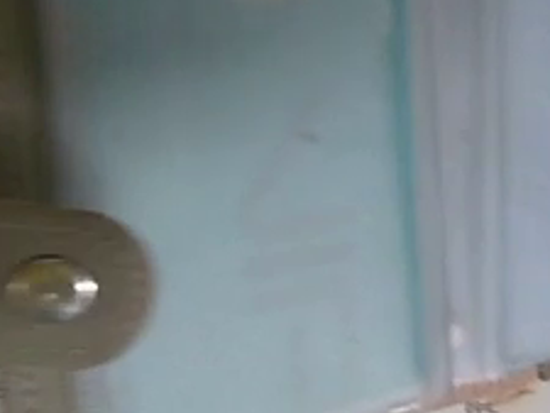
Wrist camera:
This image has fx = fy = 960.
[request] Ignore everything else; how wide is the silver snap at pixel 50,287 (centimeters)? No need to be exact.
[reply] 1 centimeter.
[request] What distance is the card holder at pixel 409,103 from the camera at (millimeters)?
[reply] 161 millimeters.
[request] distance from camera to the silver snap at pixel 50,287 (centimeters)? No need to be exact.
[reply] 12 centimeters.
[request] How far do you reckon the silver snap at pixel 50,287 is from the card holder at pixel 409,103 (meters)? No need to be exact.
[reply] 0.07 meters.
